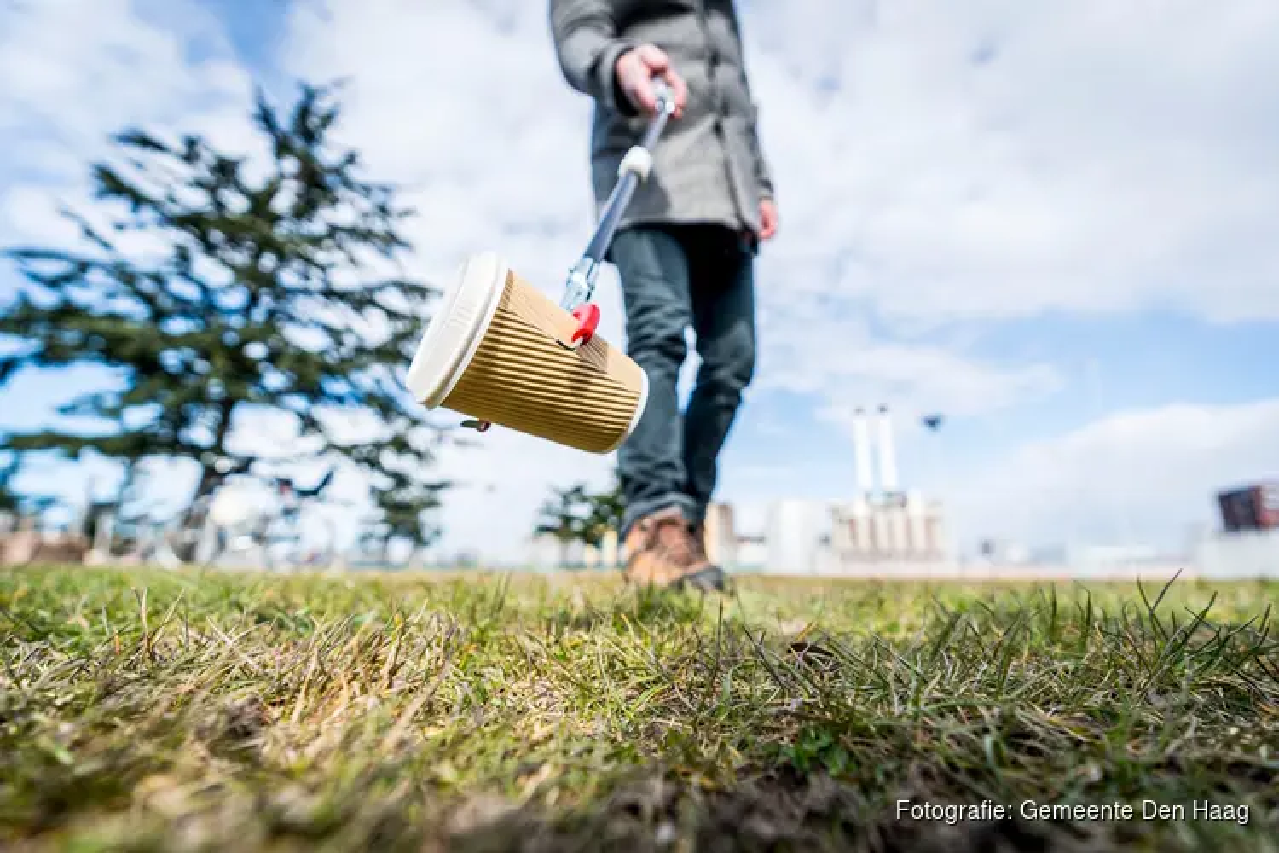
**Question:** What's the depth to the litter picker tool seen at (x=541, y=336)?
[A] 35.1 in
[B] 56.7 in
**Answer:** [A] 35.1 in

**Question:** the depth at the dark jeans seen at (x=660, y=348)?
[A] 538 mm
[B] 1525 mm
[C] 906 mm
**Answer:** [B] 1525 mm

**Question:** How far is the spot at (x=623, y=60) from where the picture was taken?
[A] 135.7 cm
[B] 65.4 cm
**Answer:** [A] 135.7 cm

